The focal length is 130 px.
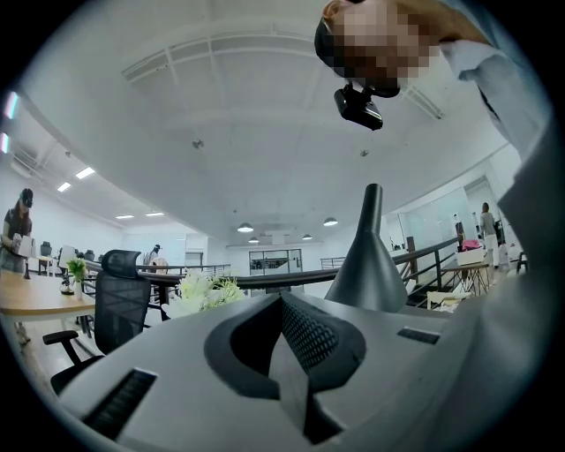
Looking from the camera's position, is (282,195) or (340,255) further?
(340,255)

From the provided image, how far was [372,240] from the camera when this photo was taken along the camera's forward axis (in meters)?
0.21

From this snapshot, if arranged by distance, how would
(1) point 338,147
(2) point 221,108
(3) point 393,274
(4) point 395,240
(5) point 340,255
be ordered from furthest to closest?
1. (5) point 340,255
2. (4) point 395,240
3. (1) point 338,147
4. (2) point 221,108
5. (3) point 393,274

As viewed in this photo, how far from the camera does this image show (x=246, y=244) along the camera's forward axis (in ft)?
26.05

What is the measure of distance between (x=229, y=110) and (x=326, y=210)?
17.465 ft

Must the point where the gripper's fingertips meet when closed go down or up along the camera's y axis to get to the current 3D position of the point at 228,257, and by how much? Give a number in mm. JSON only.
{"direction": "down", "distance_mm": 1850}

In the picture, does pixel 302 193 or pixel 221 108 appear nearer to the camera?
pixel 221 108

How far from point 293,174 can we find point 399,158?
295.7 centimetres

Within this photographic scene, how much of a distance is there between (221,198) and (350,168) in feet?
14.50

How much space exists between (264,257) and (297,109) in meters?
7.18

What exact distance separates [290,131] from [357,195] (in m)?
3.56

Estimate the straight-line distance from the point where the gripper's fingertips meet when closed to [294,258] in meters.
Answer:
8.16

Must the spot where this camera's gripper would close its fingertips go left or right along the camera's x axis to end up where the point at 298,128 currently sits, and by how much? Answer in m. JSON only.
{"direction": "right", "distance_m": 0.305}

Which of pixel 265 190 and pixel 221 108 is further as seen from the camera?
pixel 265 190

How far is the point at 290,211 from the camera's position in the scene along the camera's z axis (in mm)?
5988

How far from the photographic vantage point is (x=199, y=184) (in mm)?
3469

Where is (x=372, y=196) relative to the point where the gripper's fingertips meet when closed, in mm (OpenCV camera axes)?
(194, -118, 154)

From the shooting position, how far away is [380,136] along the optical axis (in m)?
2.34

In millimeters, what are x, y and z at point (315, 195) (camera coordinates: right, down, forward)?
(1207, -1107, 4850)

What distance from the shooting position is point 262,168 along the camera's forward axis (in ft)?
11.21

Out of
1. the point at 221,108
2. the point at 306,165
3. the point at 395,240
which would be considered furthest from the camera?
the point at 395,240

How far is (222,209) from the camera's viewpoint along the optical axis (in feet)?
17.19

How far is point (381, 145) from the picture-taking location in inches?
101.58

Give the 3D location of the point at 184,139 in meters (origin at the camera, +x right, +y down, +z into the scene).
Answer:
(-2.090, -1.832, 2.156)

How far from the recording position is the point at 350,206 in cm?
523.4

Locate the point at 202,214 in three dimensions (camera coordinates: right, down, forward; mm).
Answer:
(-2696, -337, 4053)

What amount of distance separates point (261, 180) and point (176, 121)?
2.65m
